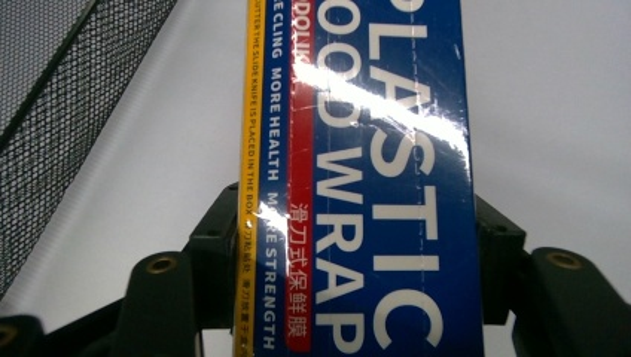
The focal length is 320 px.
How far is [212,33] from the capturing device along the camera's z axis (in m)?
0.229

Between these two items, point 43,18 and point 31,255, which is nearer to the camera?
point 31,255

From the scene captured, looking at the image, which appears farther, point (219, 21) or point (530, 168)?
point (219, 21)

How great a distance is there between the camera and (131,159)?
0.209 m

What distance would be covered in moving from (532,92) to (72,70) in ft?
0.875

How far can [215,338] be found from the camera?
181 millimetres

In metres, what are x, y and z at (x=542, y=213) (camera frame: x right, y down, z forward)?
(0.134, 0.021, 0.189)

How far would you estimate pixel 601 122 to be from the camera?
0.654 feet

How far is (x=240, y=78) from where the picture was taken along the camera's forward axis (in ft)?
0.720

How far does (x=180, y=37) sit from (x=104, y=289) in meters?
0.173

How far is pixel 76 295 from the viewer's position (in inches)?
7.51

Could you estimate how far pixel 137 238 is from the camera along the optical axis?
0.197 metres

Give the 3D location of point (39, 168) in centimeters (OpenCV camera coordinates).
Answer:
(-14.5, -0.5, 16.9)

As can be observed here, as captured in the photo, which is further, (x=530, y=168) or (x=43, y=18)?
(x=43, y=18)

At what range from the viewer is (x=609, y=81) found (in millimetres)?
205

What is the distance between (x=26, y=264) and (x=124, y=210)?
0.066m

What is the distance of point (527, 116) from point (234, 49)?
0.198 metres

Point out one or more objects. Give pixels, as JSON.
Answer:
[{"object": "plastic wrap box", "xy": [365, 194]}, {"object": "mesh basket", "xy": [60, 112]}]
